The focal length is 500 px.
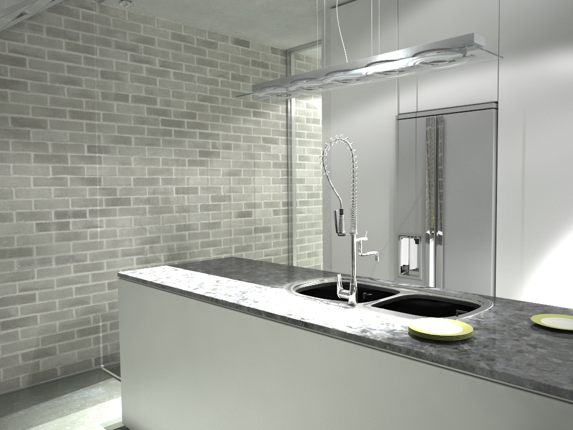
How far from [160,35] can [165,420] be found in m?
3.24

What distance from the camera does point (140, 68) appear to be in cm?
430

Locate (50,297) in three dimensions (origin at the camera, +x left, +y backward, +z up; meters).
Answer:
(1.83, -3.85, -0.64)

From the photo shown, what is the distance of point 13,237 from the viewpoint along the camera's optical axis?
3644mm

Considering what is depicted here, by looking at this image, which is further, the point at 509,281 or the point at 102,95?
the point at 102,95

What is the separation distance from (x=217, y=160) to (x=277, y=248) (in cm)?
124

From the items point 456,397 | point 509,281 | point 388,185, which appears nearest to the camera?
point 456,397

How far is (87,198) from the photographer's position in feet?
13.2

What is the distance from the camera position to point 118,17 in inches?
163

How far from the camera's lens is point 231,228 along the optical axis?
16.6 feet

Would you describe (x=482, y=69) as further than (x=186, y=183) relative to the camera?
No

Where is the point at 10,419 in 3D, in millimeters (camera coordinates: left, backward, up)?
(1800, -3234, -1333)

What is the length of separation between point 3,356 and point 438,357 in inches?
132

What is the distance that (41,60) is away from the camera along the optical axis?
374cm

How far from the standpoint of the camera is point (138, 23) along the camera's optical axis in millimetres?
4269

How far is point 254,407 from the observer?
2.16 m

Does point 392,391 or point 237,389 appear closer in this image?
point 392,391

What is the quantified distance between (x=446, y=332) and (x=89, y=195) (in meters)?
3.22

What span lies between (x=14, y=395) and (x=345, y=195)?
9.62 ft

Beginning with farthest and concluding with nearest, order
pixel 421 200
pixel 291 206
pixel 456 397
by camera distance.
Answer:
pixel 291 206, pixel 421 200, pixel 456 397

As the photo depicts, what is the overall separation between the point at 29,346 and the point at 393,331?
10.2 feet

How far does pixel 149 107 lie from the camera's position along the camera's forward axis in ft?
14.3

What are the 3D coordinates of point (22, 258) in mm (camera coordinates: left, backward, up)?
(1967, -3691, -327)
